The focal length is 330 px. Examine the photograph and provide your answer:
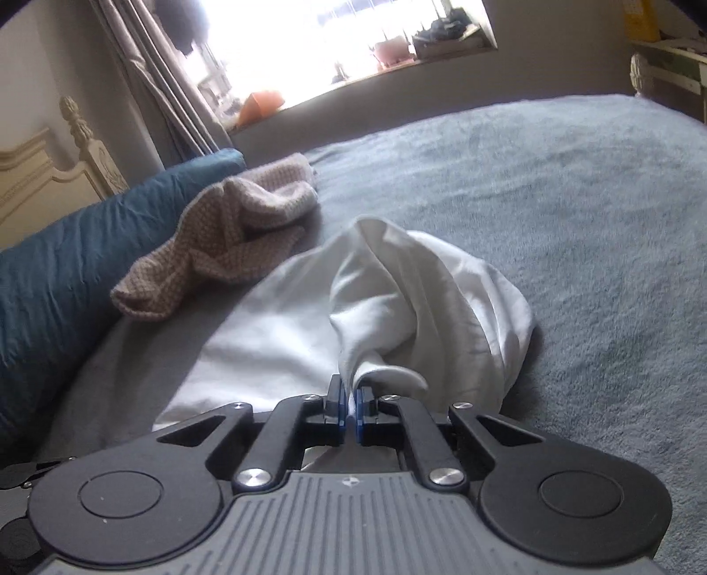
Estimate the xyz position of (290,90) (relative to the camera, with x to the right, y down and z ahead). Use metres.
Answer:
(-0.366, -1.274, 1.644)

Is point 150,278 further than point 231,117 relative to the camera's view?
No

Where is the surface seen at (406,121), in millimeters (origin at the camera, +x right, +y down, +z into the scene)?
(246, -822, 1306)

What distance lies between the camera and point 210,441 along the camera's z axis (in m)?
0.066

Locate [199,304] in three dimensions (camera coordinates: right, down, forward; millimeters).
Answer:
(-230, 1, 461)

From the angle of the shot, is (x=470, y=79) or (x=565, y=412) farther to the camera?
(x=470, y=79)

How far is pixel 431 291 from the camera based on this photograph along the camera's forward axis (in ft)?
0.629

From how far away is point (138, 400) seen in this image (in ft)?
1.153

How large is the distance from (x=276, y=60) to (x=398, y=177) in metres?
1.957

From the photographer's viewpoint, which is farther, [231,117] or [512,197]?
[231,117]

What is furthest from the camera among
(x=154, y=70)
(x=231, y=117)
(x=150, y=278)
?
(x=231, y=117)

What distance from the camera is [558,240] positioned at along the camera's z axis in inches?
10.85

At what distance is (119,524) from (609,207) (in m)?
0.435

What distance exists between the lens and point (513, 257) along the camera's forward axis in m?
0.285

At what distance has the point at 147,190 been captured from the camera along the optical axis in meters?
0.700

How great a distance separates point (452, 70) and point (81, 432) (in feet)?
5.453

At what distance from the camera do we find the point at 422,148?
1.939 feet

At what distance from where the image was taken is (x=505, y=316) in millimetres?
206

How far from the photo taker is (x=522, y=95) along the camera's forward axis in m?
1.092

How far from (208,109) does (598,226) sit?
5.541 ft

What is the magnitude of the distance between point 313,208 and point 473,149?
0.992 feet

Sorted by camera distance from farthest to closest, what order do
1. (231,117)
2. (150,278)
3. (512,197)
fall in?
(231,117)
(150,278)
(512,197)

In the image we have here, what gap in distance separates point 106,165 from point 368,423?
5.039ft
